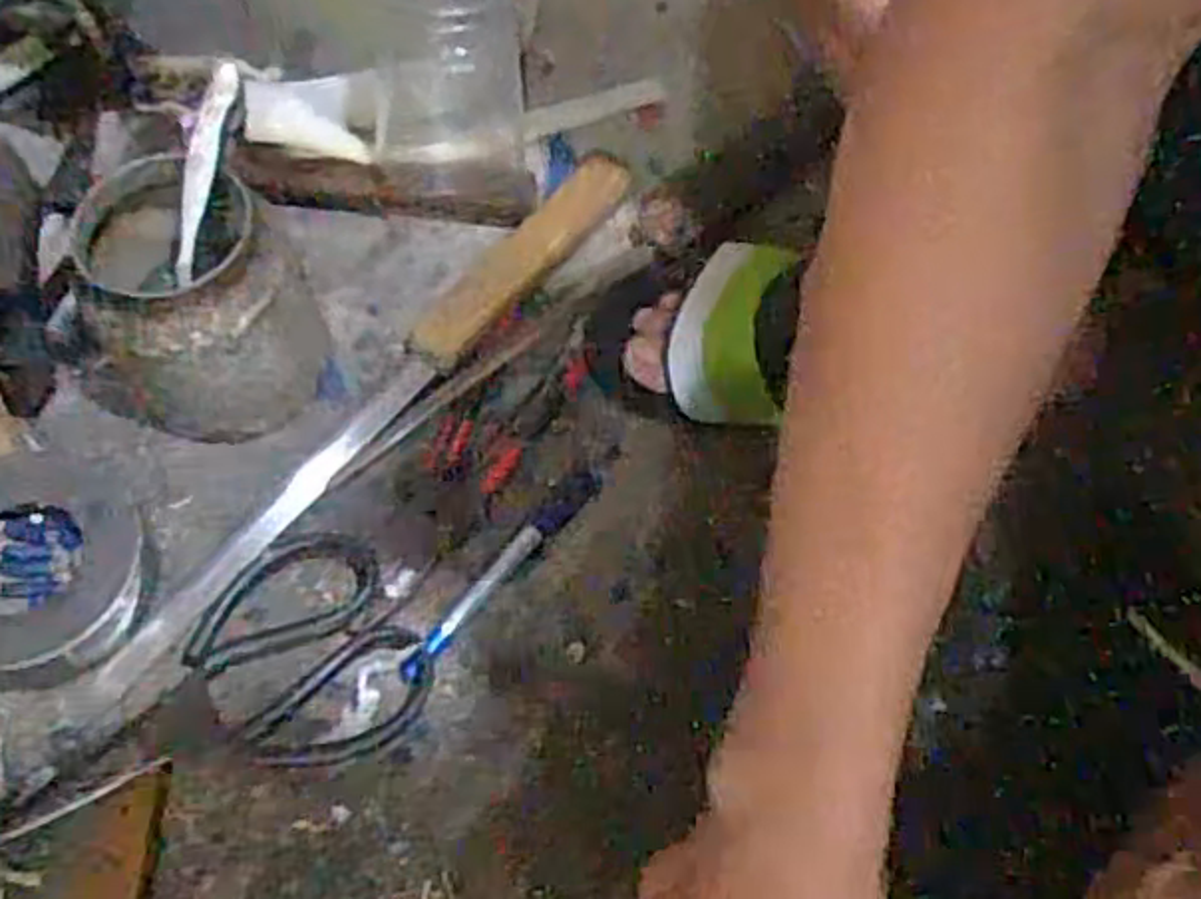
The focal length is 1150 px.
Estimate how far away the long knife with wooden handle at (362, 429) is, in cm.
60.6
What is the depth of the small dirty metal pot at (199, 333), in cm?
56.6
